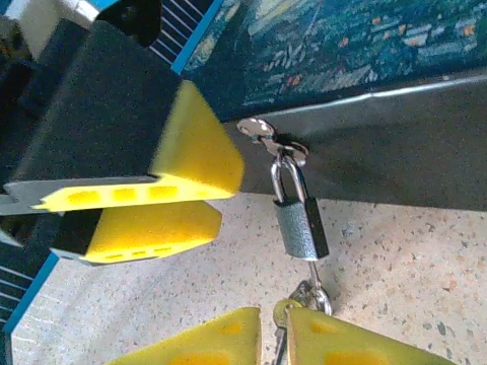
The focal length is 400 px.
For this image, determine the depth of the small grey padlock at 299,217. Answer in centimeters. The small grey padlock at 299,217 sits about 18.4 centimeters away.
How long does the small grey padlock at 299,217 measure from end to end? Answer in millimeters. 51 millimeters, roughly.
